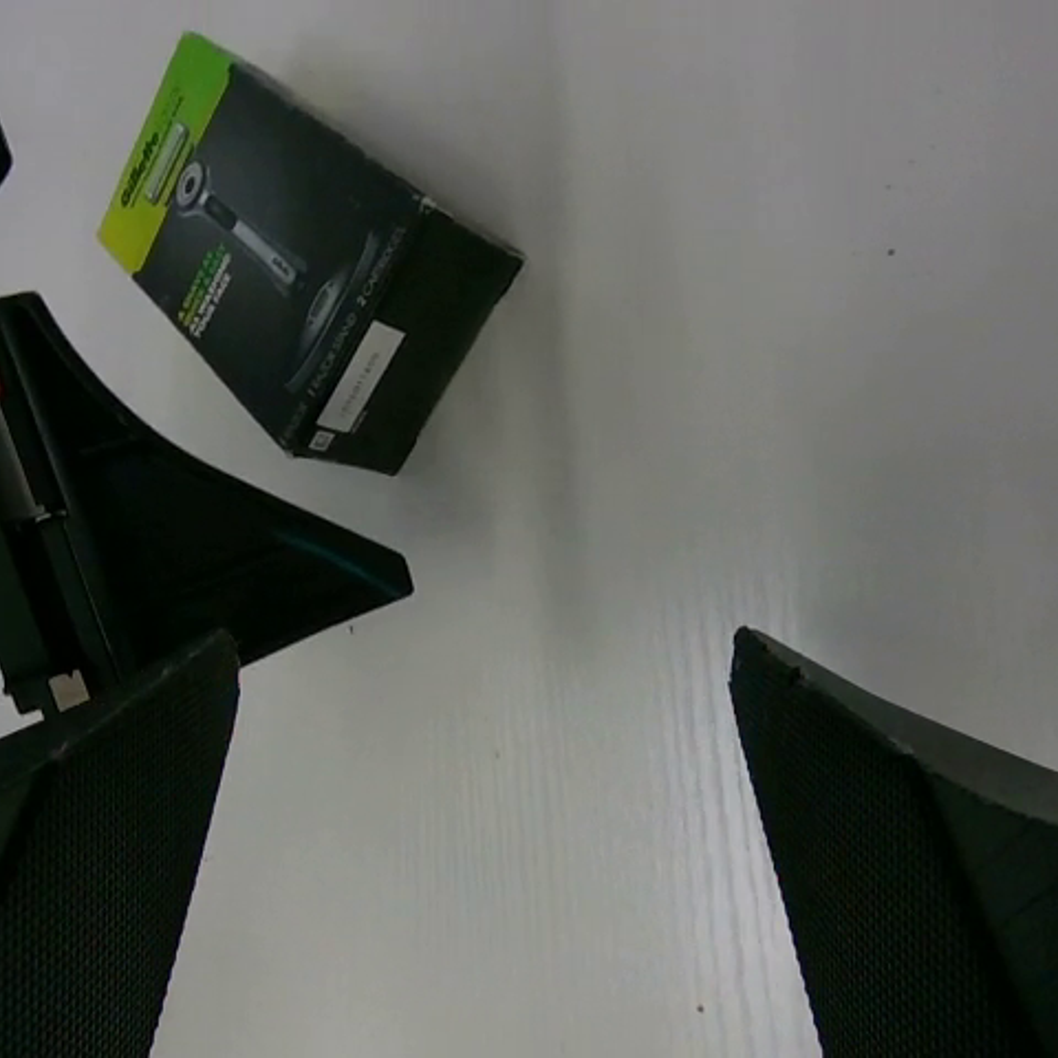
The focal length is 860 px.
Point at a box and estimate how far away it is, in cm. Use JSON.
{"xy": [329, 292], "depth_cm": 28.4}
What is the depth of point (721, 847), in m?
0.24
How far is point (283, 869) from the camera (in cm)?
35.2
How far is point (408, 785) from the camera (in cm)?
31.5
